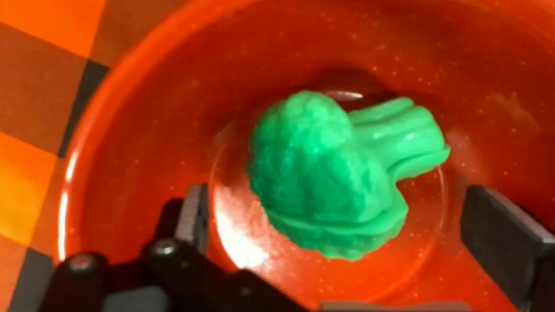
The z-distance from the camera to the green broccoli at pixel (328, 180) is 5 inches.
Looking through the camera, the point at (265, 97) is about 6 inches away.
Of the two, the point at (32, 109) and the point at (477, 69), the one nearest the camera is the point at (477, 69).
